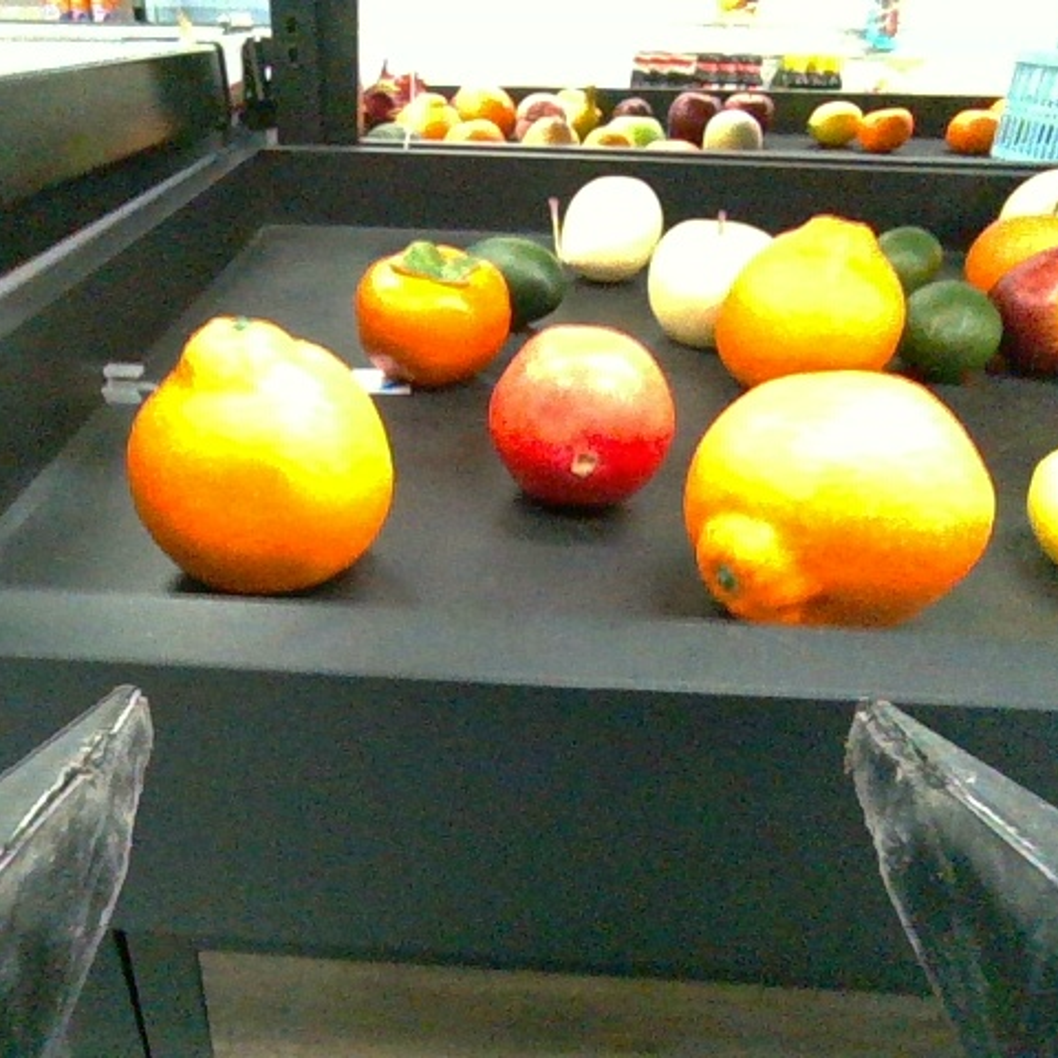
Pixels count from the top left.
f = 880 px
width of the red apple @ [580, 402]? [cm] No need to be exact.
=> 7 cm
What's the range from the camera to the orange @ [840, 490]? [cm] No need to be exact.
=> 25 cm
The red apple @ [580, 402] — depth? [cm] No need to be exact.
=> 34 cm
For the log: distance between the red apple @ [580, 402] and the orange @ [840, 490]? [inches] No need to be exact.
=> 4 in
